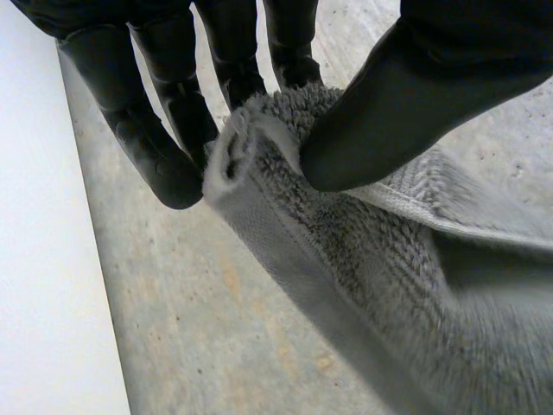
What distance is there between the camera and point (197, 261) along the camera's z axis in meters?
0.591

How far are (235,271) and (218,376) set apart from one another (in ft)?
0.547

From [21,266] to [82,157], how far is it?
0.274 meters

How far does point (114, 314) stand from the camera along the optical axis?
58.7 cm

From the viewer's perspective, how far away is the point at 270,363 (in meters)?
0.528

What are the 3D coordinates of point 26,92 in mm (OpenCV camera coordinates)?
(-470, -220, 630)

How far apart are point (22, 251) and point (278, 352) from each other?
1.370 ft

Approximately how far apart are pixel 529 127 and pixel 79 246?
2.725 ft

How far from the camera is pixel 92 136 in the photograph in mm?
697

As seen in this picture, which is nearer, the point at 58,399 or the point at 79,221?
the point at 58,399

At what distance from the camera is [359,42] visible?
710mm

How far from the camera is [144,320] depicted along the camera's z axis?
575 mm

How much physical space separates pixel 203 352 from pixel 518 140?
64.6cm

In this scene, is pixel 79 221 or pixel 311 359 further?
pixel 79 221

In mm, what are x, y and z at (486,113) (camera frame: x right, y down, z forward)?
(378, -175, 609)

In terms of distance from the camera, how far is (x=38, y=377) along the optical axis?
1.539 ft

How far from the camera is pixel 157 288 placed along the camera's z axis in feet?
1.929

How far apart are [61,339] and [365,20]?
82.5 cm

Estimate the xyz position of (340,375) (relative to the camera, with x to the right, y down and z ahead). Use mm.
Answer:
(96, 251, 512)

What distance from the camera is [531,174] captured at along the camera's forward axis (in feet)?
1.859

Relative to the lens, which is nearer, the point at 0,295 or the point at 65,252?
the point at 0,295
